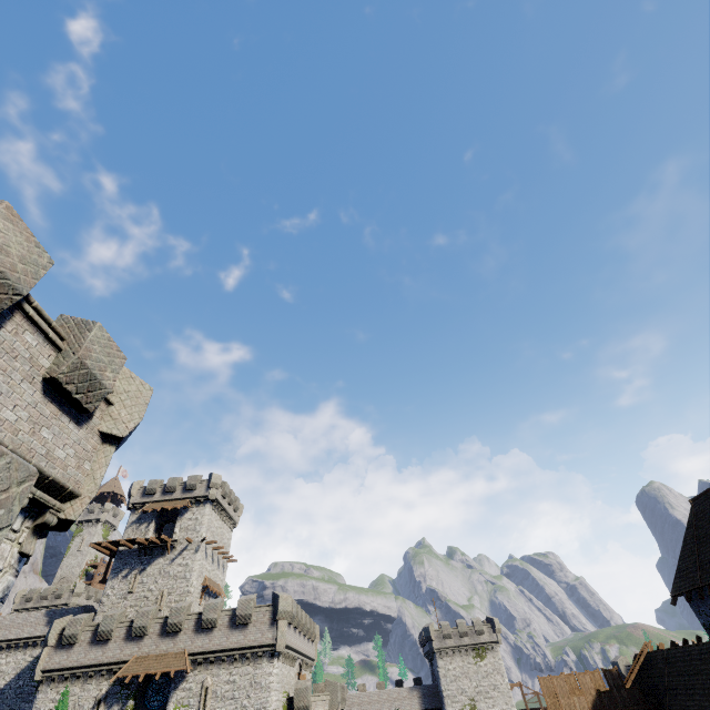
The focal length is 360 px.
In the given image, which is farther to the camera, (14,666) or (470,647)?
(470,647)

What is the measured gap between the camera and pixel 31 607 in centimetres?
6084

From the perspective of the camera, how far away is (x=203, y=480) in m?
46.2

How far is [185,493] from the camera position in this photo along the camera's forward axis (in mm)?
45062

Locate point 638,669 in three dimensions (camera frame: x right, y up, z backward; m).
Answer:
(22.97, -25.48, -28.77)

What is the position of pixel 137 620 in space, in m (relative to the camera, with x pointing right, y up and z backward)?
(-19.17, -23.37, -31.22)

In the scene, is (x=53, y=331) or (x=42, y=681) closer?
(x=53, y=331)

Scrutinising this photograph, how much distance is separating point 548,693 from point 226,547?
38.7m

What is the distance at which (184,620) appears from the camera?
3134 centimetres

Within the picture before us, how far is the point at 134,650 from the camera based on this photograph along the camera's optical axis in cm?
3020

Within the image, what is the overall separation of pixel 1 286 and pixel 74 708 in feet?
131

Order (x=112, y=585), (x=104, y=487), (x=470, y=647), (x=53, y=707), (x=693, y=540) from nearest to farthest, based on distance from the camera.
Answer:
(x=693, y=540) < (x=53, y=707) < (x=112, y=585) < (x=470, y=647) < (x=104, y=487)

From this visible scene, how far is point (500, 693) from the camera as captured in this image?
50438 millimetres

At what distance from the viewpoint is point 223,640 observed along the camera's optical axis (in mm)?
30344

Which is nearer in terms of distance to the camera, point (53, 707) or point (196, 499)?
point (53, 707)

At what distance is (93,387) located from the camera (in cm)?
851

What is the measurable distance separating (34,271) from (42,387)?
2445 millimetres

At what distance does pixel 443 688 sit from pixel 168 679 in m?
41.2

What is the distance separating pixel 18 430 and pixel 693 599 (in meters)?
39.5

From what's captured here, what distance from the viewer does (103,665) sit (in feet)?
97.4

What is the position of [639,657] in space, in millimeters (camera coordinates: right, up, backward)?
(23020, -24456, -28719)

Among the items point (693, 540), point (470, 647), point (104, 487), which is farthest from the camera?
point (104, 487)

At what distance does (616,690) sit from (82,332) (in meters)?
39.9
